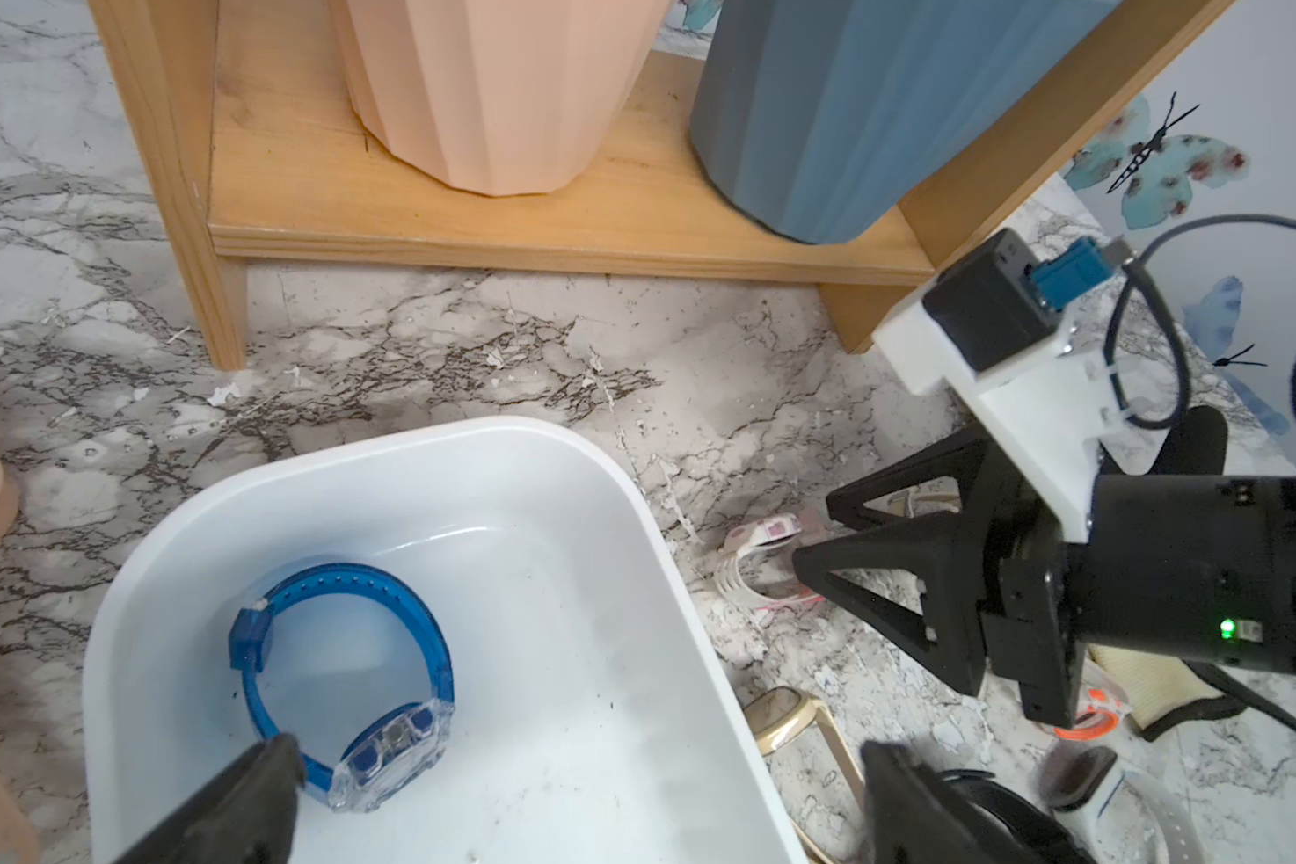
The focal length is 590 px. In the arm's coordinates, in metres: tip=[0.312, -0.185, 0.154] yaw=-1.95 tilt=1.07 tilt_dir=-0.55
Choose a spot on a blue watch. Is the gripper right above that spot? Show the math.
Blue watch: at (394, 749)
Spot straight below the gripper: (456, 810)
Gap right in the image ≈ -0.025 m
Gap up in the image ≈ 0.012 m
Image right, in the arm's axes = (cos(yaw), sin(yaw)) = (cos(-1.95), sin(-1.95)) = (-0.370, -0.929)
Image up, in the arm's axes = (-sin(yaw), cos(yaw)) = (0.929, -0.370)
Move = gap right * image right + gap up * image up = -0.025 * (-0.370, -0.929) + 0.012 * (0.929, -0.370) = (0.020, 0.019) m
New position = tip + move = (0.312, -0.185) + (0.020, 0.019) = (0.332, -0.166) m
Length of the move = sqrt(0.020^2 + 0.019^2) = 0.028 m
Lined up (within 0.02 m)? 0.028 >= 0.02, so no
